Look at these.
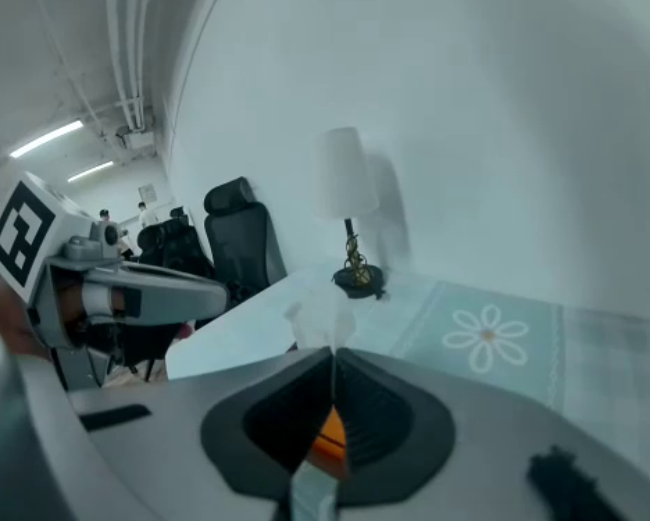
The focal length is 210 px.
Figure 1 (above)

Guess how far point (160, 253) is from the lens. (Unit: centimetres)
138.0 centimeters.
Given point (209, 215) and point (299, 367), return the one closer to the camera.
Point (299, 367).
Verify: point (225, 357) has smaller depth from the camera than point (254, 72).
Yes.
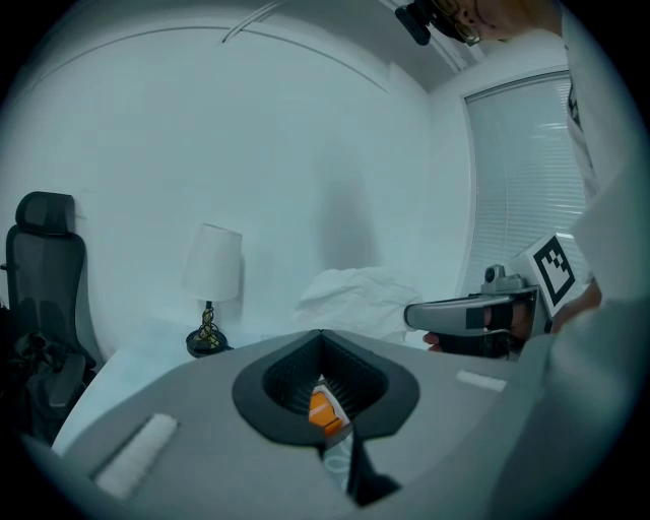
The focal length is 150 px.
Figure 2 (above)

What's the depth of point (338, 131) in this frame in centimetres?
55.3 centimeters.
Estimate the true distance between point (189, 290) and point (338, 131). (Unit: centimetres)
78.9 centimeters.
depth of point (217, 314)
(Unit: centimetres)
47.3 centimeters.
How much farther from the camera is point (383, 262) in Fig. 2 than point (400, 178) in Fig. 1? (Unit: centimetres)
30.3 centimeters.
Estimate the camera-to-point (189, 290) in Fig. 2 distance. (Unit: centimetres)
29.7 centimeters.
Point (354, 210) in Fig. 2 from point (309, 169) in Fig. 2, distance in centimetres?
25.3 centimeters.
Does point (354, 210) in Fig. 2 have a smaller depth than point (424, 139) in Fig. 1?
No.
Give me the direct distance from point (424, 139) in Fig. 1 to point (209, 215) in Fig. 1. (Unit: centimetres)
123.0 centimeters.
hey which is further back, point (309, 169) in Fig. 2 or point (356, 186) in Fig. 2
Point (356, 186) in Fig. 2.
